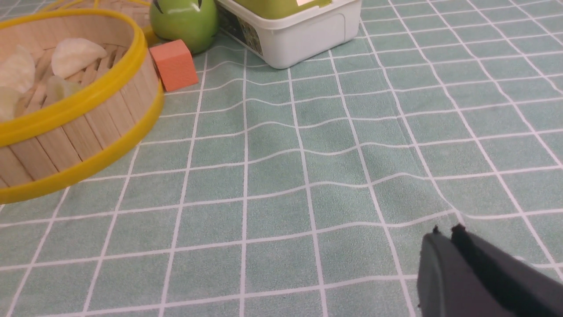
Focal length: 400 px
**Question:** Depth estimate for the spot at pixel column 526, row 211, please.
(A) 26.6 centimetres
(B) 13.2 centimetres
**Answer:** (A) 26.6 centimetres

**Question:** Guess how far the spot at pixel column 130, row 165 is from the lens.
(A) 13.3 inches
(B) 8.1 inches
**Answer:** (A) 13.3 inches

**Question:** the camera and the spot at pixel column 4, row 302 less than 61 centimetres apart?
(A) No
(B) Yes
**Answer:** (B) Yes

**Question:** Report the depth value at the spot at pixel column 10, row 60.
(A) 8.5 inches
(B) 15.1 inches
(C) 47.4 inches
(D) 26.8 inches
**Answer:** (B) 15.1 inches

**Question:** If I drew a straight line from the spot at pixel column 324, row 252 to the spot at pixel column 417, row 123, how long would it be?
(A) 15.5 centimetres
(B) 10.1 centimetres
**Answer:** (A) 15.5 centimetres

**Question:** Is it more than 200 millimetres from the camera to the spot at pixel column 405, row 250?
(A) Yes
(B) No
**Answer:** (A) Yes

